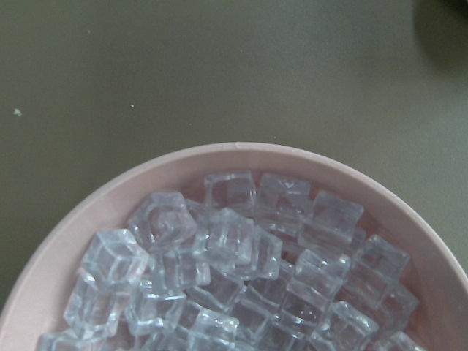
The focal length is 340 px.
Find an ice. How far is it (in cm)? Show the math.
Pixel: (161, 222)
Opposite edges: (135, 238), (186, 206)
Span in pixels = √((186 - 135)² + (238 - 206)²) = 60 px
Actual span ≈ 3.0 cm
Distance = focal length · actual span / span in pixels = 340 · 3.0 / 60 = 17.0 cm
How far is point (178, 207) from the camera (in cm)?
17.4
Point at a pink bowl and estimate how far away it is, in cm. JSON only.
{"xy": [436, 278], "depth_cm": 14.6}
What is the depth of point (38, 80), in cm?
25.2
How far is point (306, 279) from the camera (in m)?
0.167
